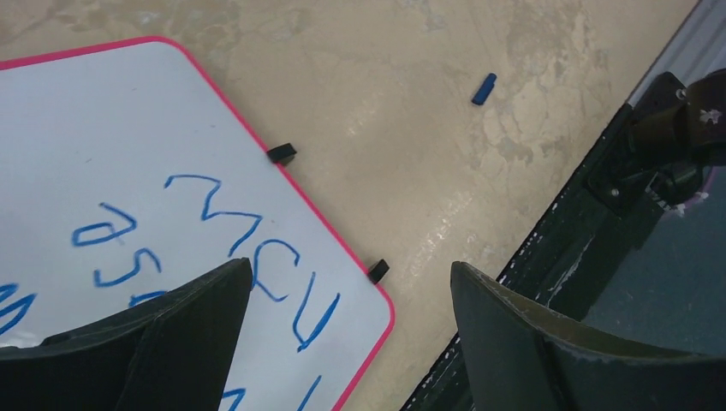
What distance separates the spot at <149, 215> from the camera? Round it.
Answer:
about 27 centimeters
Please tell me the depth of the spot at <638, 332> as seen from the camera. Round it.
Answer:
about 44 centimeters
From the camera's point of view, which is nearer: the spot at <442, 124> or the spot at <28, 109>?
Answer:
the spot at <28, 109>
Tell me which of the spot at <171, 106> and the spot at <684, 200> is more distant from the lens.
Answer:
the spot at <684, 200>
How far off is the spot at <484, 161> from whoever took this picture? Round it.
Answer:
about 43 centimeters
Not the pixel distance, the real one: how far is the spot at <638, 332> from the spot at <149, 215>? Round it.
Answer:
about 54 centimeters
